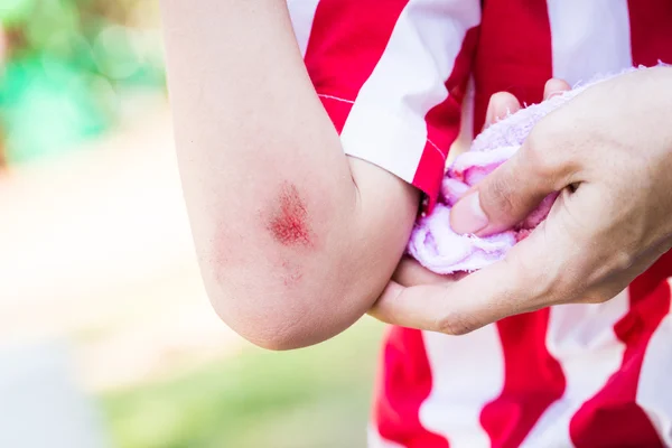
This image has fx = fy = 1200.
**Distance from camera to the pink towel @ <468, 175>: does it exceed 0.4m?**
Yes

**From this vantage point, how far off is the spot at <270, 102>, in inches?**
21.5in, roughly.

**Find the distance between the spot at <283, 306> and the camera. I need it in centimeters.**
I'd say 56.5cm.

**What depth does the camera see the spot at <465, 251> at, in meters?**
The camera is 0.597m from the spot at <465, 251>.

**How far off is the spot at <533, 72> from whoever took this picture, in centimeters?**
63.9cm, roughly.

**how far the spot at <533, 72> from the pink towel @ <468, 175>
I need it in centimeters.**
Just about 6.9cm.

